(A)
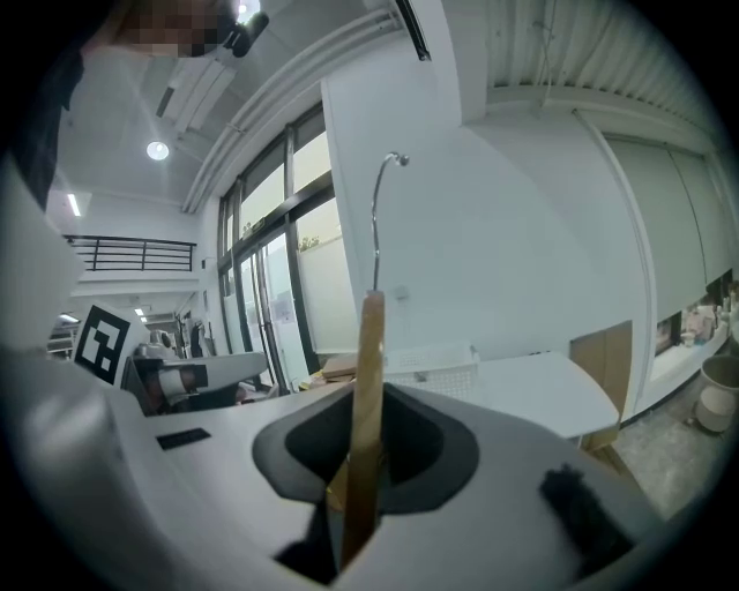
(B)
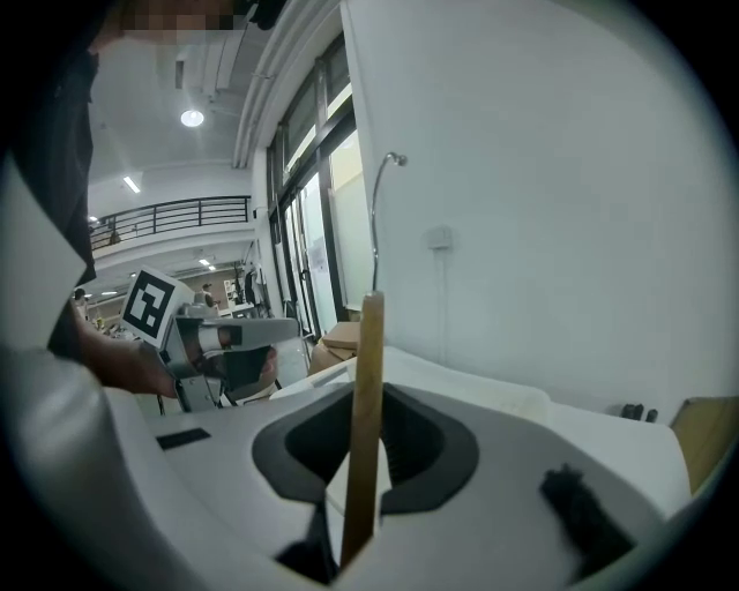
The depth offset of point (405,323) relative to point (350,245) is -0.72 m.
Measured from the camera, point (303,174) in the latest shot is 1.90 m away.
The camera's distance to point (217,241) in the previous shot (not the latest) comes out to 2.95 m.
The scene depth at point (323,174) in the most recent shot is 1.58 m.
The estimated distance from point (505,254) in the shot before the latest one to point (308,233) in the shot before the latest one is 1.97 m.
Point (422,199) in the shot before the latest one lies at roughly 1.10 m from the camera.
